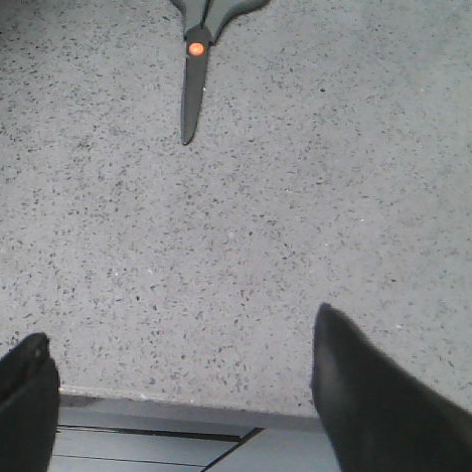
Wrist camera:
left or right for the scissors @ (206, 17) right
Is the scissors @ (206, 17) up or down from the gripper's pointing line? up
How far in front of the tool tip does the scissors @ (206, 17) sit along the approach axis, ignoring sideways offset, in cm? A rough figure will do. 29 centimeters
